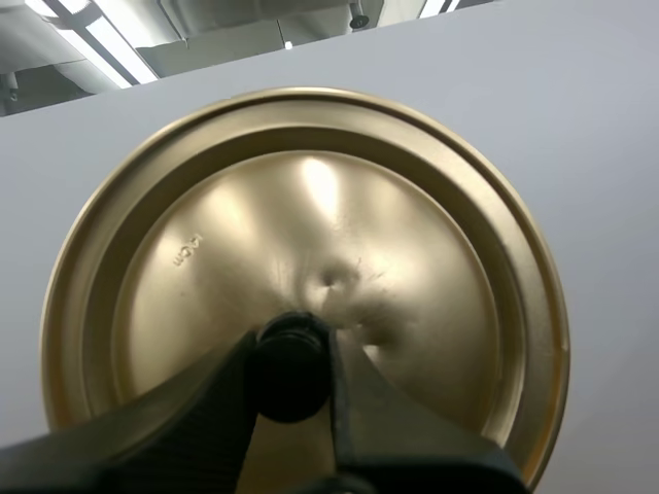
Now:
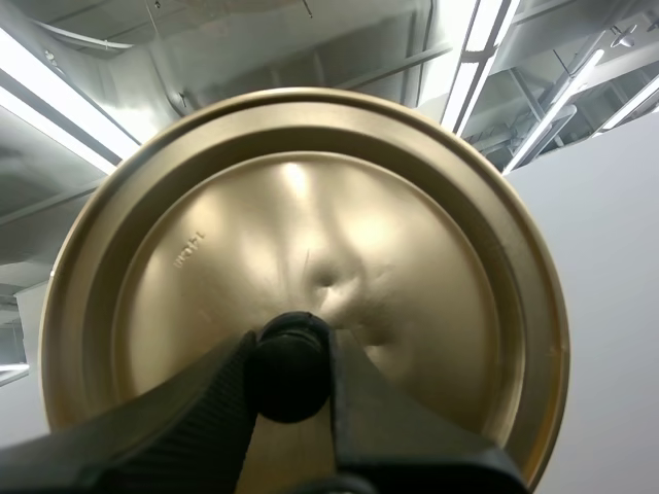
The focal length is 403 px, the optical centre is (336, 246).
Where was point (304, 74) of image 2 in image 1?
out of view
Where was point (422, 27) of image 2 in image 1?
out of view
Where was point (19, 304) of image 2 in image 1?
out of view
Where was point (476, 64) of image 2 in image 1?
out of view
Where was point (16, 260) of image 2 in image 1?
out of view
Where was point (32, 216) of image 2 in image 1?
out of view
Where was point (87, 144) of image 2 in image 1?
out of view
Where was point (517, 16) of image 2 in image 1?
out of view
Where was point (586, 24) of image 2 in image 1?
out of view
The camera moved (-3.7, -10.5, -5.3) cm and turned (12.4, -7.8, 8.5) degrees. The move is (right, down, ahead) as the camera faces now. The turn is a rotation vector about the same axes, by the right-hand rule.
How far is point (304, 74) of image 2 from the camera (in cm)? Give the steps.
Same point in image 1: out of view, so can't triangulate
Depth ~ 220.3 cm
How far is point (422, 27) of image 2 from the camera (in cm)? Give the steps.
Same point in image 1: out of view, so can't triangulate
Depth ~ 209.8 cm
